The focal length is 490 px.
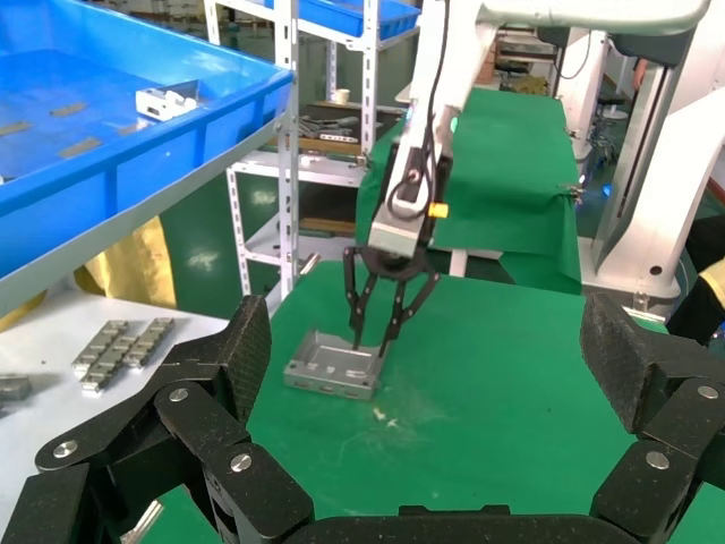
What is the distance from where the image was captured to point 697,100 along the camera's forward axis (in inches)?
62.54

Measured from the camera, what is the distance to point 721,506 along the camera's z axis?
423 mm

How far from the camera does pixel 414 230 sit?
0.46 meters

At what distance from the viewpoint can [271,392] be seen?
552mm
